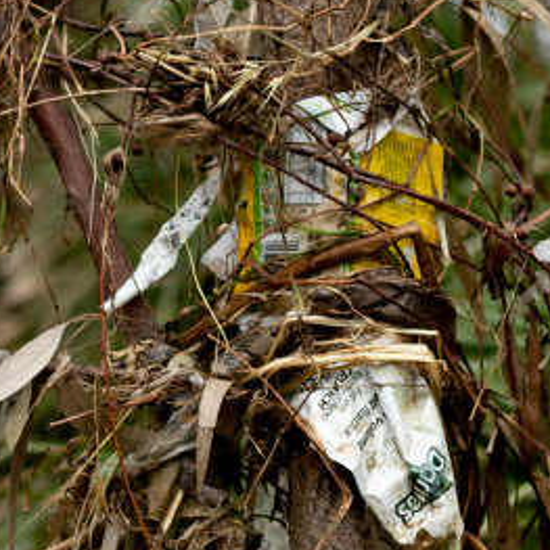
Q1. How far is the yellow packaging located at (323, 218) from me, looking through this camera, in millimeters?
A1. 947 mm

Q2. Along the viewing direction, how far away is the white plastic wrapper located at (390, 448), in millimeters?
A2. 906 mm

Q3. What's the as-the-crow-flies distance from the white plastic wrapper located at (390, 448) to the yellow packaging located at (323, 218), in millimeters?
A3. 151 mm

Q4. Looking at this photo, what's the depth of the surface at (277, 350), in millimeters?
A4. 922 mm

